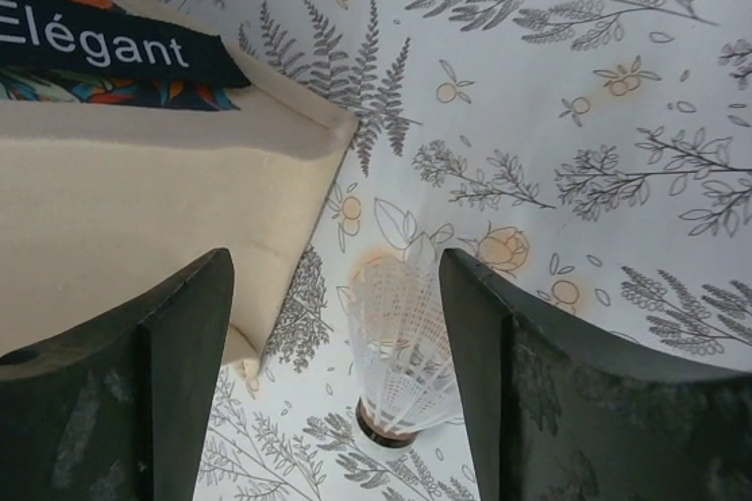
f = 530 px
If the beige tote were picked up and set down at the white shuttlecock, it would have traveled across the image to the right.
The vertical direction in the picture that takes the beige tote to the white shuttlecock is down.
